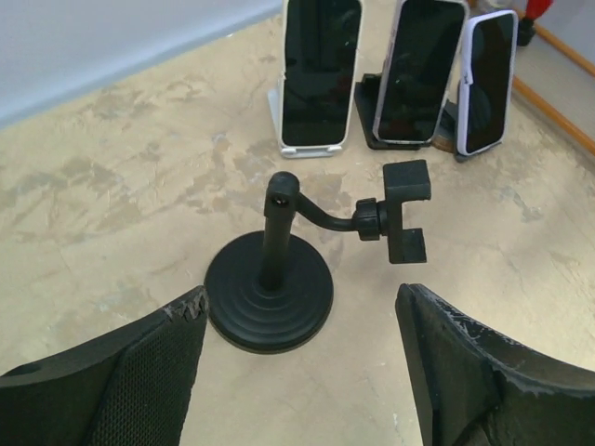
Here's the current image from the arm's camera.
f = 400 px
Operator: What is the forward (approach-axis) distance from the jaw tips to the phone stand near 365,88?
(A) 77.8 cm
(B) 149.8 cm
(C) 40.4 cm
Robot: (C)
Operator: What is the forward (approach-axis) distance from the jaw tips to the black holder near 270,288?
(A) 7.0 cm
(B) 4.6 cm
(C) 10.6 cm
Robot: (C)
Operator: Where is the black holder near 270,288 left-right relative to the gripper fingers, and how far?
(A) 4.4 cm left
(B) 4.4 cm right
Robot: (A)
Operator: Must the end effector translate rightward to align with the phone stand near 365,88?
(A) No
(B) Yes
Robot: (B)
